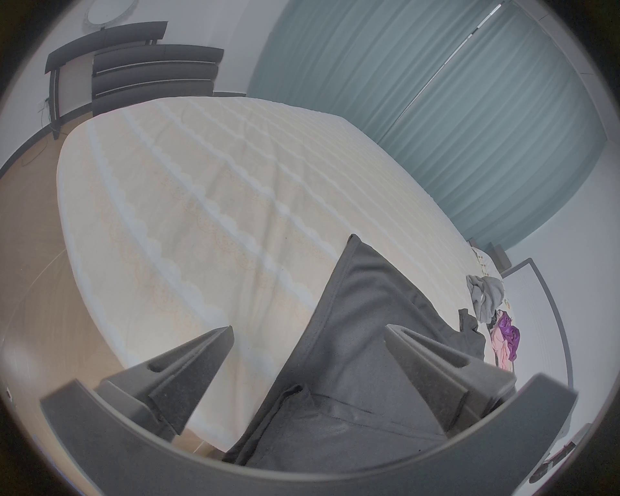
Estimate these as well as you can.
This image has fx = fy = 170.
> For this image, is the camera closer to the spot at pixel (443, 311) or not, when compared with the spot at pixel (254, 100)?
yes
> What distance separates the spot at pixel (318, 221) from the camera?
24.5 centimeters, roughly.
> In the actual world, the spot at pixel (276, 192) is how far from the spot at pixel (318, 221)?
It's about 7.4 centimeters.
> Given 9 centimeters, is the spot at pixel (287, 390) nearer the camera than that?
no
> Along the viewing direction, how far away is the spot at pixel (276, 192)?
About 23.2 centimeters.
